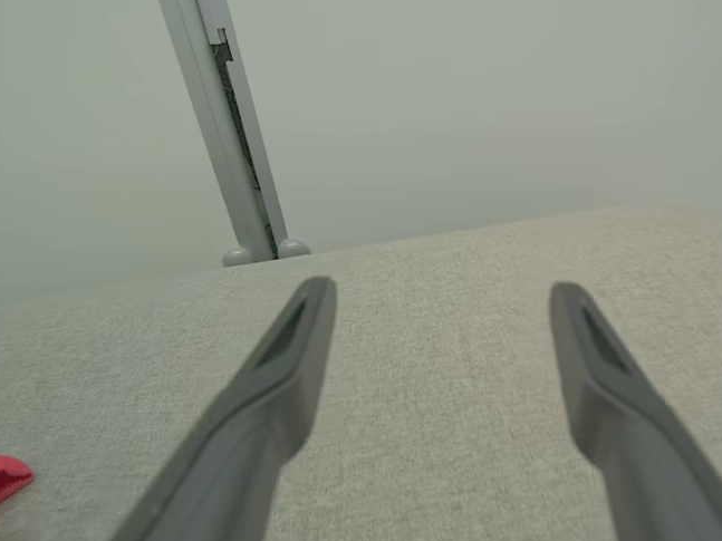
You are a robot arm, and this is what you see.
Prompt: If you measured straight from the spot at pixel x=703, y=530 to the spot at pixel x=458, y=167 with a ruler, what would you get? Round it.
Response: 63 cm.

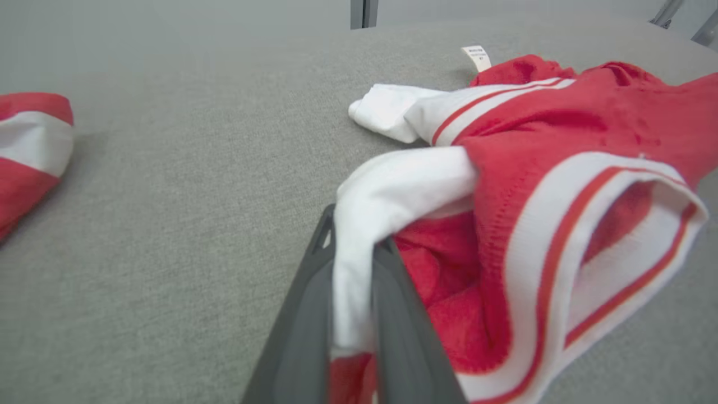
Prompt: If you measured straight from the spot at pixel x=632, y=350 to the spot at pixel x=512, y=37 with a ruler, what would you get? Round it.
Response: 34 cm.

